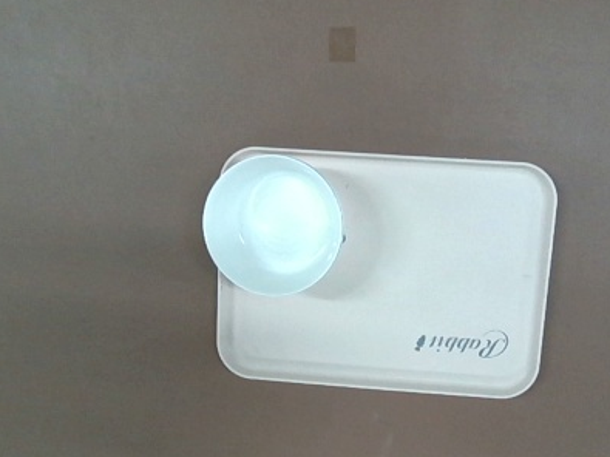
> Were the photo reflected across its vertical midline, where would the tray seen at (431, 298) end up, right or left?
Left
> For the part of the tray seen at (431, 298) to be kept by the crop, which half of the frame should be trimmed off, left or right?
Left
